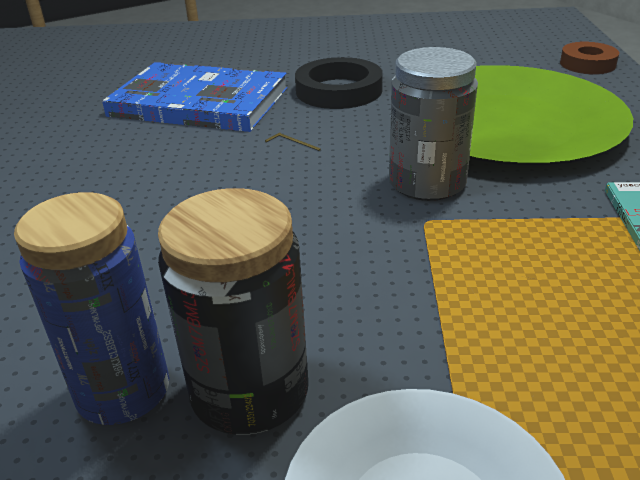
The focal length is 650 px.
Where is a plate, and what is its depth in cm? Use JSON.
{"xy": [543, 116], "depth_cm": 73.7}
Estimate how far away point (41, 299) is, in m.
0.347
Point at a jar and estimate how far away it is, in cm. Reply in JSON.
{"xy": [94, 305], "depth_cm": 34.8}
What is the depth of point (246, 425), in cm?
38.7
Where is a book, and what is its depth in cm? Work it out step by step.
Location: (197, 96)
Endpoints: (116, 90), (274, 102)
Size in the image = √((274 - 116)² + (102 - 90)²) = 158 px
True size ≈ 19.8 cm
Depth = focal length · true size / size in the image = 650 · 19.8 / 158 = 81.5 cm
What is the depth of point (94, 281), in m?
0.340
